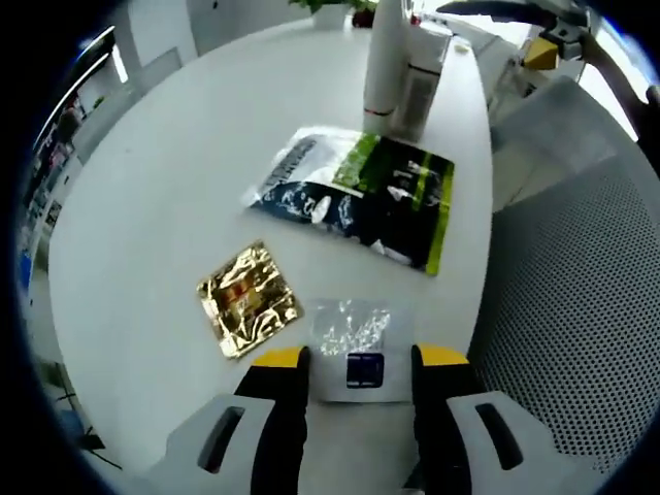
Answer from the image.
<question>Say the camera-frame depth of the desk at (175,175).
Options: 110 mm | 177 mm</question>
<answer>177 mm</answer>
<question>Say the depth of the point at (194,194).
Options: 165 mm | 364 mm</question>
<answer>165 mm</answer>
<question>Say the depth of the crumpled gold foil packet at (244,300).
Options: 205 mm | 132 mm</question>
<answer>132 mm</answer>
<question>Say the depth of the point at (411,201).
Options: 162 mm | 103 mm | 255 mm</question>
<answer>162 mm</answer>
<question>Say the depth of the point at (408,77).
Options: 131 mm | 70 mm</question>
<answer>131 mm</answer>
